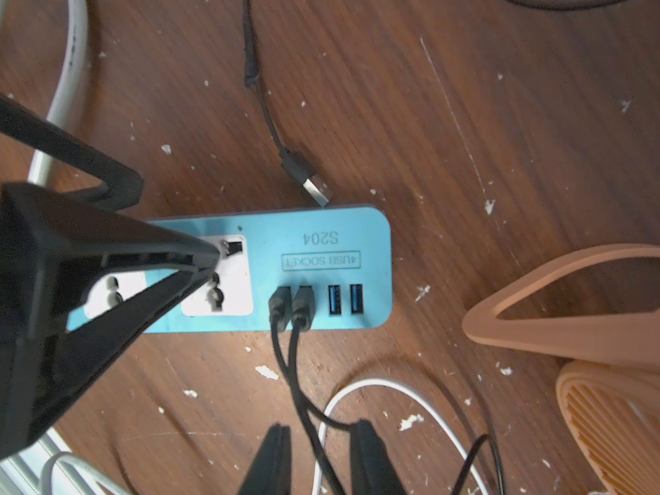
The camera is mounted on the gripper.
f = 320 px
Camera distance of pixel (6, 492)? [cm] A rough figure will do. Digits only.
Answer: 20
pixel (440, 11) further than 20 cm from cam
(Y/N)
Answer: N
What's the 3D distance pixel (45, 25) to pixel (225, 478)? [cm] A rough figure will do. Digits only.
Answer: 26
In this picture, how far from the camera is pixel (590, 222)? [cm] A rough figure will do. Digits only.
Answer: 16
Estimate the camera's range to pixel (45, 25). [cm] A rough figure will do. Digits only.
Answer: 16
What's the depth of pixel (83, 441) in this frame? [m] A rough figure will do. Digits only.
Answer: 0.19
